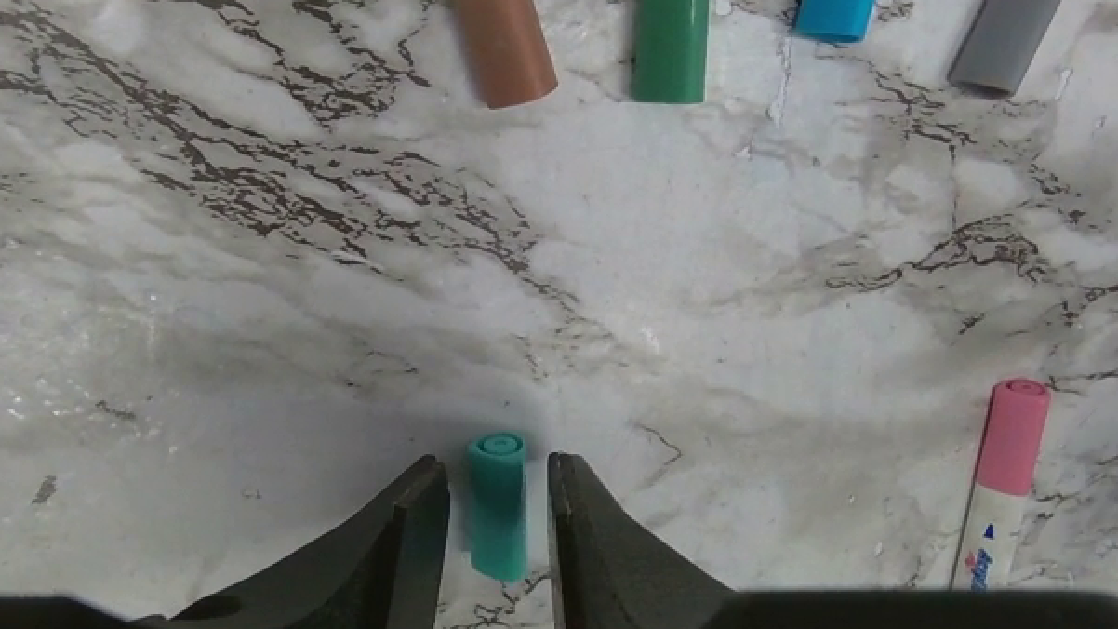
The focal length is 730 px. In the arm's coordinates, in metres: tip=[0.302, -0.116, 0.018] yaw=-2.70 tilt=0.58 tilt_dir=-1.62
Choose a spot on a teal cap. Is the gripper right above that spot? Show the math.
Teal cap: at (497, 458)
Spot straight below the gripper: (496, 470)
Error right in the image ≈ 0.000 m
Error up in the image ≈ 0.003 m
Image right, in the arm's axes = (cos(yaw), sin(yaw)) = (cos(-2.70), sin(-2.70)) = (-0.904, -0.427)
Image up, in the arm's axes = (-sin(yaw), cos(yaw)) = (0.427, -0.904)
Move = error right * image right + error up * image up = 0.000 * (-0.904, -0.427) + 0.003 * (0.427, -0.904) = (0.001, -0.003) m
Goal = tip + move = (0.302, -0.116) + (0.001, -0.003) = (0.303, -0.119) m
Length of the move = sqrt(0.001^2 + (-0.003)^2) = 0.003 m
Lined up (within 0.02 m)? 0.003 < 0.02, so yes
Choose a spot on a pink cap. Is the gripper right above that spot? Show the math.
Pink cap: at (1018, 408)
Spot straight below the gripper: (496, 470)
Error right in the image ≈ 0.142 m
Error up in the image ≈ -0.004 m
Image right, in the arm's axes = (cos(yaw), sin(yaw)) = (cos(-2.70), sin(-2.70)) = (-0.904, -0.427)
Image up, in the arm's axes = (-sin(yaw), cos(yaw)) = (0.427, -0.904)
Move = error right * image right + error up * image up = 0.142 * (-0.904, -0.427) + (-0.004) * (0.427, -0.904) = (-0.130, -0.057) m
Goal = tip + move = (0.302, -0.116) + (-0.130, -0.057) = (0.172, -0.173) m
Length of the move = sqrt((-0.130)^2 + (-0.057)^2) = 0.142 m
Lined up (within 0.02 m)? 0.142 >= 0.02, so no
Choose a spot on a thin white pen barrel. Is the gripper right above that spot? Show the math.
Thin white pen barrel: at (994, 514)
Spot straight below the gripper: (496, 470)
Error right in the image ≈ 0.143 m
Error up in the image ≈ -0.037 m
Image right, in the arm's axes = (cos(yaw), sin(yaw)) = (cos(-2.70), sin(-2.70)) = (-0.904, -0.427)
Image up, in the arm's axes = (-sin(yaw), cos(yaw)) = (0.427, -0.904)
Move = error right * image right + error up * image up = 0.143 * (-0.904, -0.427) + (-0.037) * (0.427, -0.904) = (-0.145, -0.028) m
Goal = tip + move = (0.302, -0.116) + (-0.145, -0.028) = (0.157, -0.144) m
Length of the move = sqrt((-0.145)^2 + (-0.028)^2) = 0.148 m
Lined up (within 0.02 m)? 0.148 >= 0.02, so no
